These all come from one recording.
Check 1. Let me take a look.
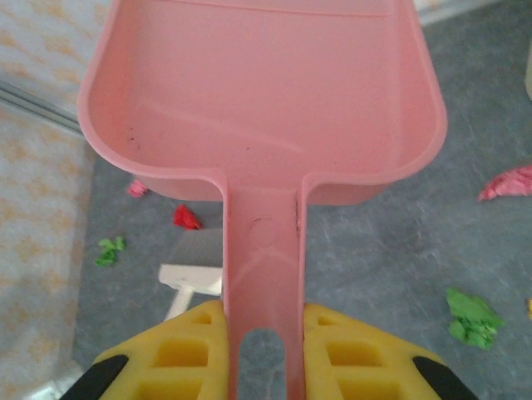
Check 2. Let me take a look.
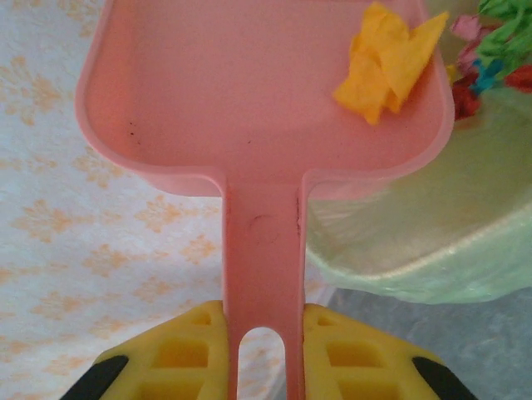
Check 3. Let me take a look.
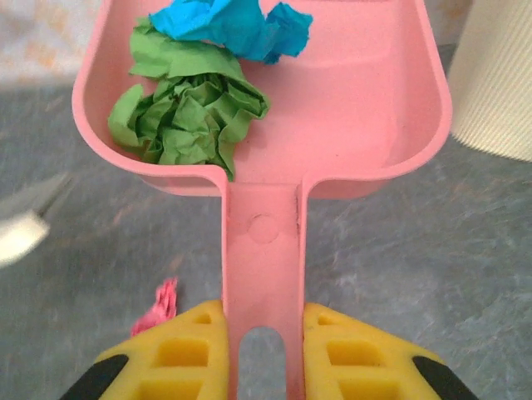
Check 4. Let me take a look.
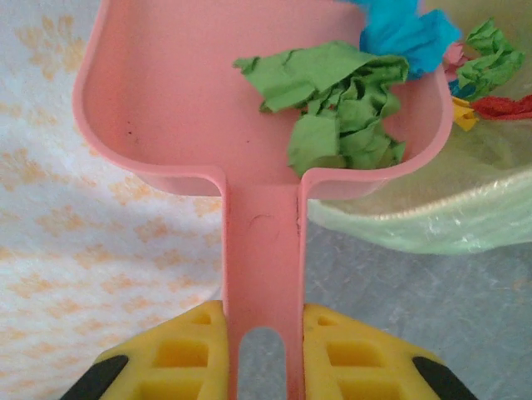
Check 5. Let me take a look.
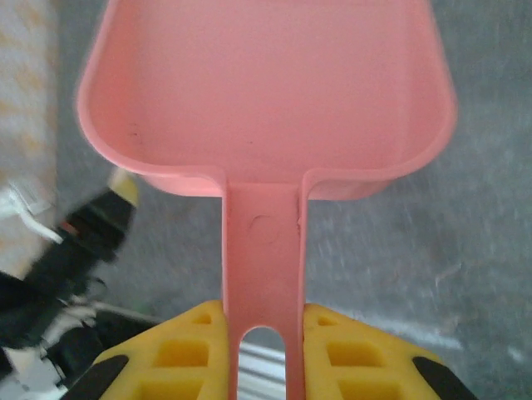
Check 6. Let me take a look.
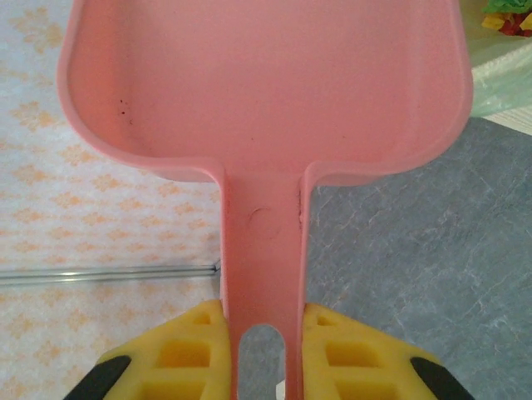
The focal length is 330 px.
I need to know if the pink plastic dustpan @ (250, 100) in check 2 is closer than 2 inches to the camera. No.
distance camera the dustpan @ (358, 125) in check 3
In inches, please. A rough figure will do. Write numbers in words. Six inches.
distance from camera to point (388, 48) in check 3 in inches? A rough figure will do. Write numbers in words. Six inches.
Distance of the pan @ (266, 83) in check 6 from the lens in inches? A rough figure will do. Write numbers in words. Five inches.
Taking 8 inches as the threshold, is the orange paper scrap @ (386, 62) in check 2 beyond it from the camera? No.
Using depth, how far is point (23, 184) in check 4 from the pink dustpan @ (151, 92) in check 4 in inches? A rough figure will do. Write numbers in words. Twelve inches.
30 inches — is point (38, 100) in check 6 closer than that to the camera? Yes.
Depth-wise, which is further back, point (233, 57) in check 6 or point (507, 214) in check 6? Point (507, 214) in check 6.
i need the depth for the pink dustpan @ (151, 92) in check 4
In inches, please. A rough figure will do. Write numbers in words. Five inches.
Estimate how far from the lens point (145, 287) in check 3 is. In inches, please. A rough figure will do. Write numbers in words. Fifteen inches.
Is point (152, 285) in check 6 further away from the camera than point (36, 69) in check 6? Yes.
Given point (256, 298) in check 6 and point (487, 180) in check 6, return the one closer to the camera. Point (256, 298) in check 6.
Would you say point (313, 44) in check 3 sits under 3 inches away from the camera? No.
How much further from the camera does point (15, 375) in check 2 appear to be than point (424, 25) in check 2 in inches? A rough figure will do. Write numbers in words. Thirteen inches.
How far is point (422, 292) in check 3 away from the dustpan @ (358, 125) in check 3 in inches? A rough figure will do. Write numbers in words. Eleven inches.
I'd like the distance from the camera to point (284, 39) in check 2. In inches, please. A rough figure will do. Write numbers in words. Six inches.
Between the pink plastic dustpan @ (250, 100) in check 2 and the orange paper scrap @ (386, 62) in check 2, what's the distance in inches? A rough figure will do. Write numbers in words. Two inches.
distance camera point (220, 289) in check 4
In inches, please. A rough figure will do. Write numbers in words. Twenty-nine inches.
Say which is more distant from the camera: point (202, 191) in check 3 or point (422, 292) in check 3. Point (422, 292) in check 3.
